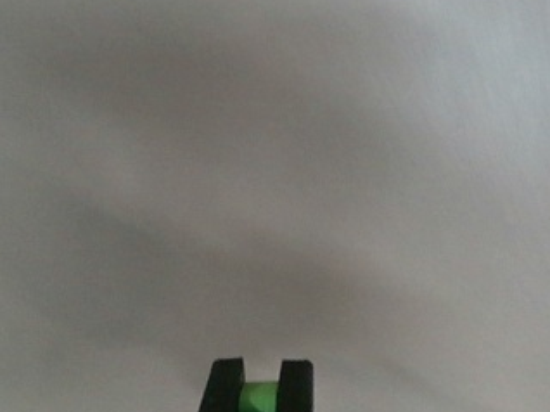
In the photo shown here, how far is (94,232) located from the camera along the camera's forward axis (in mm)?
183

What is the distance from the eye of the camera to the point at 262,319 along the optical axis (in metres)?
0.19

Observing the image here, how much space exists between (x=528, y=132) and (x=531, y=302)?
0.05 meters

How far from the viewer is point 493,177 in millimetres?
172

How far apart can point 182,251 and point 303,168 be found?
4.0 centimetres

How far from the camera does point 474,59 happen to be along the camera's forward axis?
0.17 meters

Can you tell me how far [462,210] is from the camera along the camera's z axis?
17.5 centimetres

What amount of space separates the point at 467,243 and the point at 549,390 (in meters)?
0.05

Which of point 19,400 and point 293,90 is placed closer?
point 293,90

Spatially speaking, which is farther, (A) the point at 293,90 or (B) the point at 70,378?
(B) the point at 70,378

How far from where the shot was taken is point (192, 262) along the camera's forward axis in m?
0.18

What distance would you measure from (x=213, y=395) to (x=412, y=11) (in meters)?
0.10

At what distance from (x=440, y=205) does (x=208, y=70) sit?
0.07 metres

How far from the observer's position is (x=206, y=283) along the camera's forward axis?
0.18 metres

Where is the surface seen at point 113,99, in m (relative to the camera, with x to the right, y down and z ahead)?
(-0.042, -0.028, 0.173)

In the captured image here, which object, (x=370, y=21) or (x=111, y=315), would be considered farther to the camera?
(x=111, y=315)

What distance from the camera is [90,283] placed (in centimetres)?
18.7

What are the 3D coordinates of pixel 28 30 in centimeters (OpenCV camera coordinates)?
(-6.3, -4.5, 17.0)

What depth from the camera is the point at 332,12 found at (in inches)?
6.46

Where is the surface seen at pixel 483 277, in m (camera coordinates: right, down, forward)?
(0.056, 0.019, 0.179)

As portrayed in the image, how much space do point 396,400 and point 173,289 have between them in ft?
0.23
